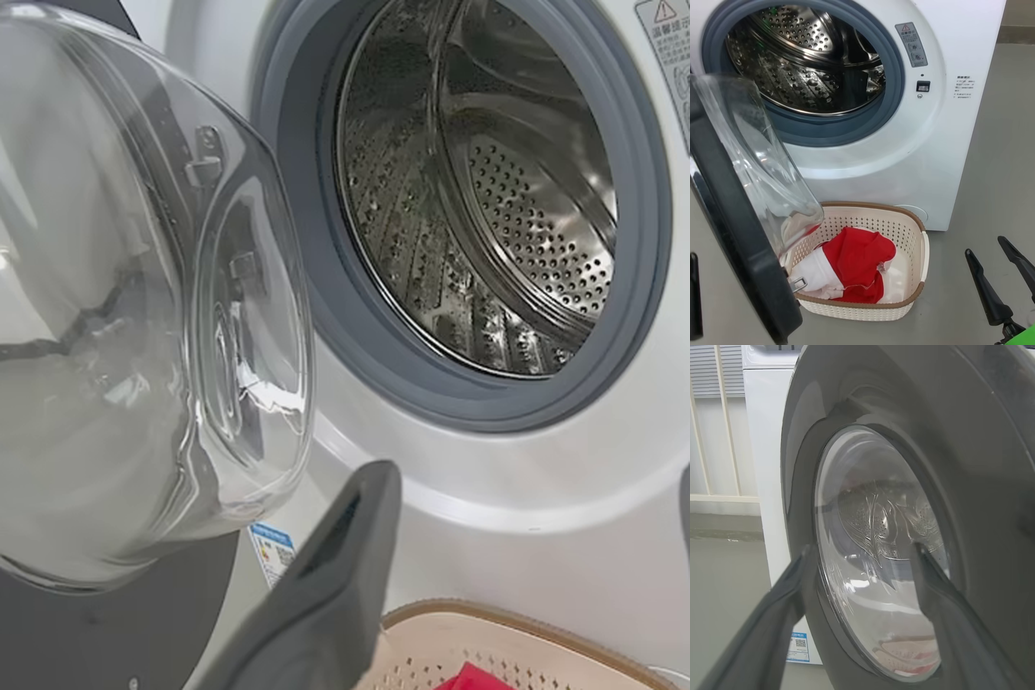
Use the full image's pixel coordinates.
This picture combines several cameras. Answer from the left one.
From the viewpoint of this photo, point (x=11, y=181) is 30 cm away.
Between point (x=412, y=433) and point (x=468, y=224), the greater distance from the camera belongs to point (x=468, y=224).
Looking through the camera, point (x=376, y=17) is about 50 cm away.
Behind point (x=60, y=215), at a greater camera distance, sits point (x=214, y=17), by 21 cm.
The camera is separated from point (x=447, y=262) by 72 cm.
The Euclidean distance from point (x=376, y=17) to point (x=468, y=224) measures 30 cm.
